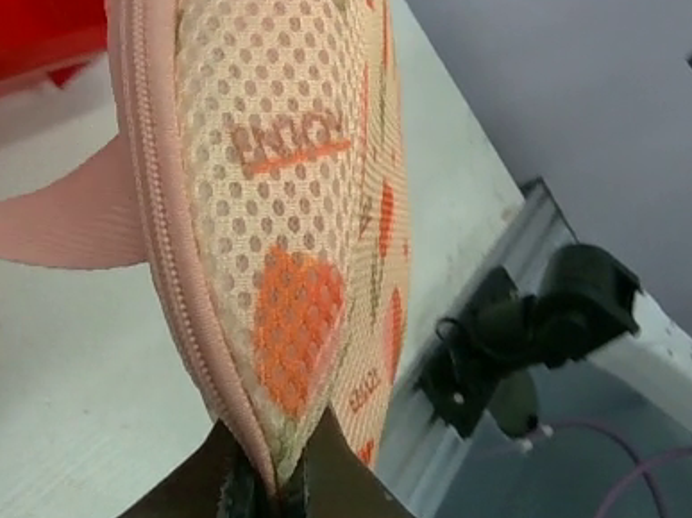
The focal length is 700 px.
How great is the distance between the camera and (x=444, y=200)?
0.695 meters

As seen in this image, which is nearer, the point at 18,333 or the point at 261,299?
the point at 261,299

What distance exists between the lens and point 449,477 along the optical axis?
1.858 feet

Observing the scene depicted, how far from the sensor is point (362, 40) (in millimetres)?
129

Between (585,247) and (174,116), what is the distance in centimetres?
53.1

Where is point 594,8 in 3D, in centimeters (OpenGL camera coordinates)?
(26.8, 27.1, -75.5)

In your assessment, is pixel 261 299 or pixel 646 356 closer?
pixel 261 299

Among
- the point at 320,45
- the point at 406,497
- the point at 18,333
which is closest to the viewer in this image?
the point at 320,45

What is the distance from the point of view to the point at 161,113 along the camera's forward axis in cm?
9.5

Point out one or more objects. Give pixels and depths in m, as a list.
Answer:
- bag (288, 152): 0.105 m

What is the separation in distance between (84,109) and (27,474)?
22.2 cm

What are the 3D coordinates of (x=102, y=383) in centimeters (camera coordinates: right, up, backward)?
(-13.7, -7.0, -38.7)

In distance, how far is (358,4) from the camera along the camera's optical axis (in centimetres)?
12.7

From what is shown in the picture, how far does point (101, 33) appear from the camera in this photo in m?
0.376

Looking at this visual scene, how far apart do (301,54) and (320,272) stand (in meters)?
0.035

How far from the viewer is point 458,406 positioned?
59.4 centimetres

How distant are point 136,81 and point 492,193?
70.1 cm

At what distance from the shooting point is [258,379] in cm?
9.6
